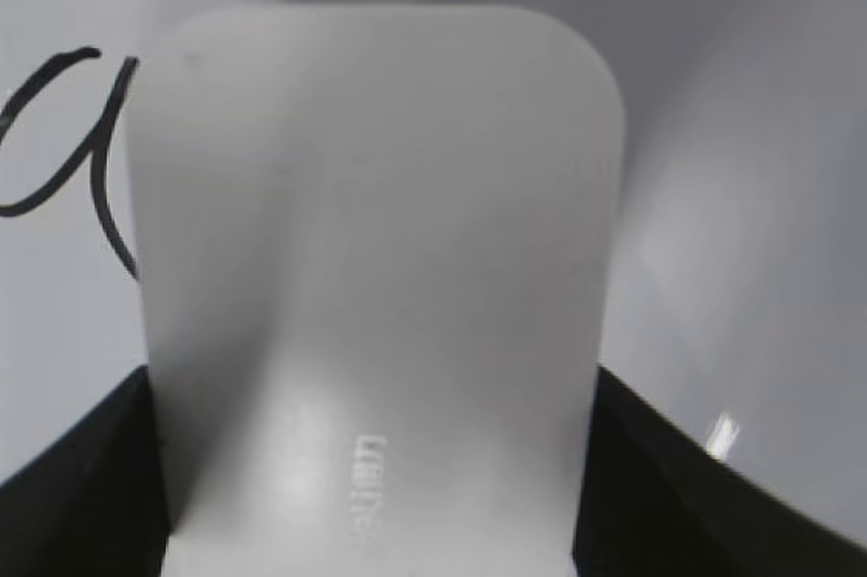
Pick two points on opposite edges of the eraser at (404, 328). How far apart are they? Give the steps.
Physical span ≈ 6.3 cm
Edges: (146, 328), (599, 328)
Span in the image = 599 - 146 = 453 px
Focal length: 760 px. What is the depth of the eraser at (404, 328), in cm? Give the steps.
Depth = focal length · physical span / span in the image = 760 · 6.3 / 453 = 10.6 cm
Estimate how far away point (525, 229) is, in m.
0.099
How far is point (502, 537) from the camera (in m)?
0.116
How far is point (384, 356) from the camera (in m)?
0.105
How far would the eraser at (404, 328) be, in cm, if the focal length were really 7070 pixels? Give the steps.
Depth = focal length · physical span / span in the image = 7070 · 6.3 / 453 = 98.3 cm
